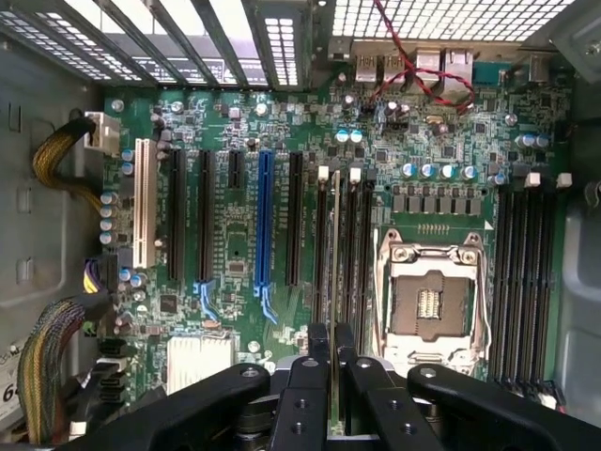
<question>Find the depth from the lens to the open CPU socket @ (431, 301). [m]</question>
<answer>~0.254 m</answer>
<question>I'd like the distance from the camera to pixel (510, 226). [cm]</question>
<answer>~25.1 cm</answer>
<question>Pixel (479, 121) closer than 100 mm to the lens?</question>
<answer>nope</answer>
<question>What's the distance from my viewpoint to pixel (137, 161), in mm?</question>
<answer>~241 mm</answer>
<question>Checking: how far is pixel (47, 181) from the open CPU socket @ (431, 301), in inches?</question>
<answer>~9.7 in</answer>
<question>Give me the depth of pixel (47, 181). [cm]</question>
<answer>~20.1 cm</answer>
